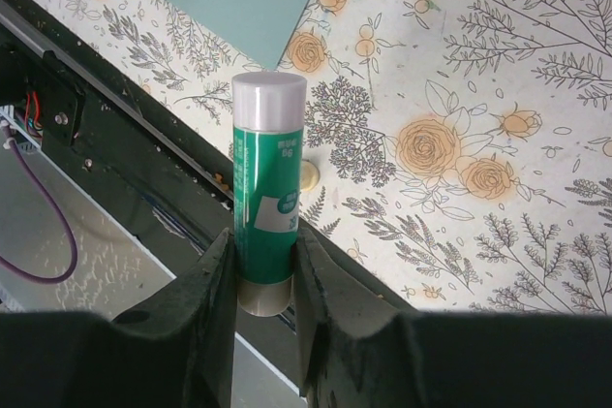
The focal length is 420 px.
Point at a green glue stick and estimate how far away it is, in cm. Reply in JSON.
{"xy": [267, 187], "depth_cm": 11.3}
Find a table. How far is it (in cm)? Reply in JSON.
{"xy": [532, 61], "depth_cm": 23.2}
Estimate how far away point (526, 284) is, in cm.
27.4
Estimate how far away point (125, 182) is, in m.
0.44
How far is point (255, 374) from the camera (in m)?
0.44
